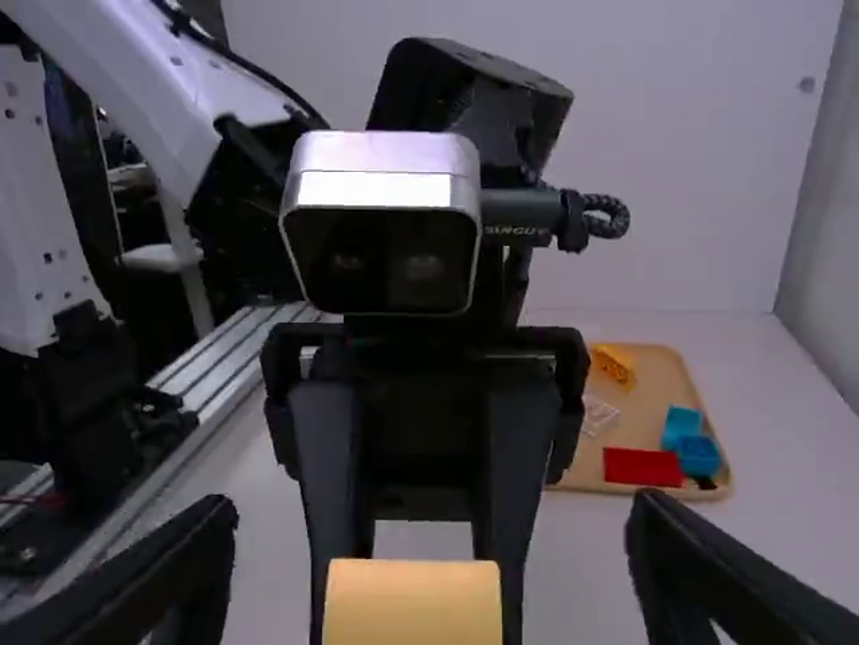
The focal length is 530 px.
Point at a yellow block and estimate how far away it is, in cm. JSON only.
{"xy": [414, 606], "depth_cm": 9.2}
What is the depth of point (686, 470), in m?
0.468
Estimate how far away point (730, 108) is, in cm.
66.0
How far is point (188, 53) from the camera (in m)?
0.247
